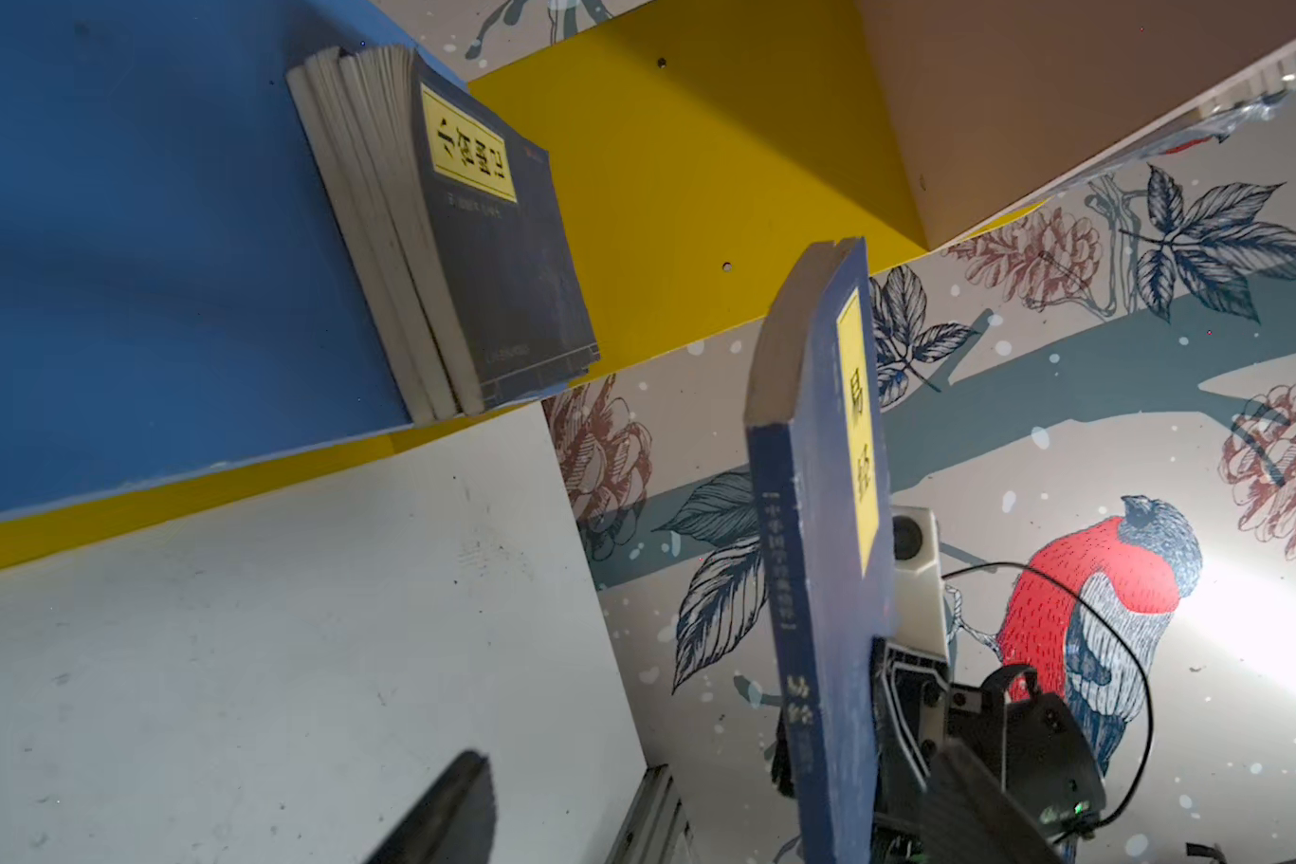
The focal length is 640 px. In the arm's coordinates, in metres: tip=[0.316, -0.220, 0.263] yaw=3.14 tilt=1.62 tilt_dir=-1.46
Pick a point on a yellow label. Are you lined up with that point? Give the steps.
Yellow label: at (467, 147)
Spot straight below the gripper: left of the image
Gap right in the image ≈ -0.118 m (as if seen from straight overhead; perspective puts the point's pixel right of the landing spot)
Gap up in the image ≈ 0.231 m
Image right, in the arm's axes = (cos(yaw), sin(yaw)) = (cos(3.14), sin(3.14)) = (-1.000, 0.002)
Image up, in the arm's axes = (-sin(yaw), cos(yaw)) = (-0.002, -1.000)
Move = gap right * image right + gap up * image up = -0.118 * (-1.000, 0.002) + 0.231 * (-0.002, -1.000) = (0.118, -0.231) m
Goal = tip + move = (0.316, -0.220) + (0.118, -0.231) = (0.434, -0.451) m
Length of the move = sqrt(0.118^2 + (-0.231)^2) = 0.259 m
Lined up (within 0.02 m)? 0.259 >= 0.02, so no
